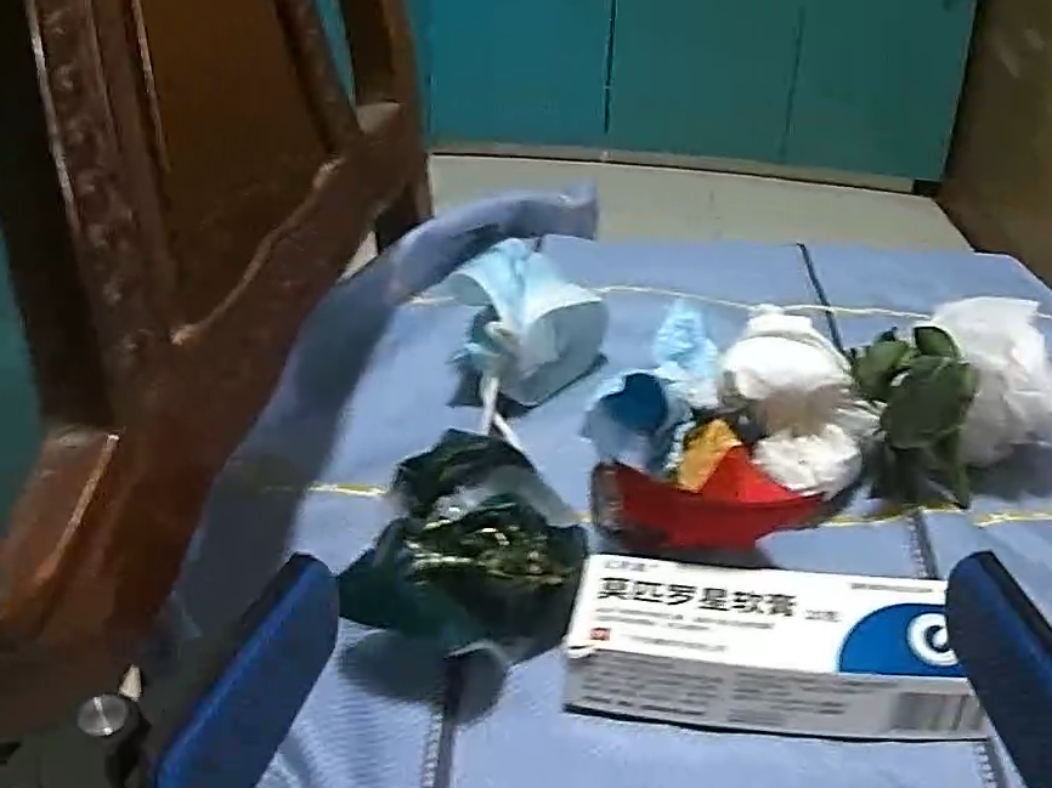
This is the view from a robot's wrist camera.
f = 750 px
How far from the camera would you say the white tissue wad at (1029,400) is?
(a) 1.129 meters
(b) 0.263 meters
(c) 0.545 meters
(b) 0.263 meters

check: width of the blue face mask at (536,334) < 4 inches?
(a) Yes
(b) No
(a) Yes

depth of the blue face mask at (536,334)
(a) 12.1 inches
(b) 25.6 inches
(a) 12.1 inches

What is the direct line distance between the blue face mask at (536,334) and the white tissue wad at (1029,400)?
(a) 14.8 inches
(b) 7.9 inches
(b) 7.9 inches

